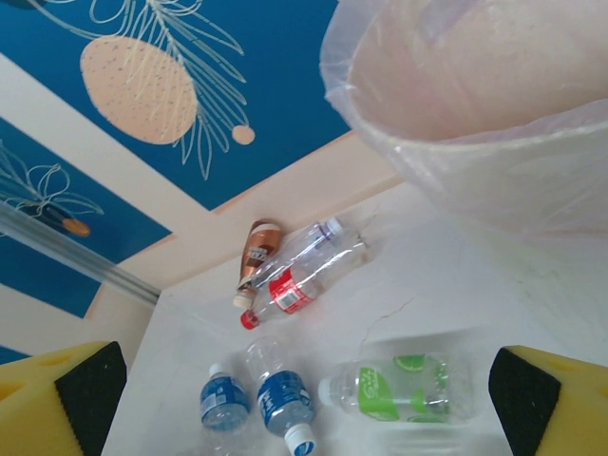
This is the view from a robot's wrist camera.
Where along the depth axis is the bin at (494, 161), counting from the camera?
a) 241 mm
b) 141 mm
b

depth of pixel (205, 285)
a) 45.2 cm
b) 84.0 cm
b

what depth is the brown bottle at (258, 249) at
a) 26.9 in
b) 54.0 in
a

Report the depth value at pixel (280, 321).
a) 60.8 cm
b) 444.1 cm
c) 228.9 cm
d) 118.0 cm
a

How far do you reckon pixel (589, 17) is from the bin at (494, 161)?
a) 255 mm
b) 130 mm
a

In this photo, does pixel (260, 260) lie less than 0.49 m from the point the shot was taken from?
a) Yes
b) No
b

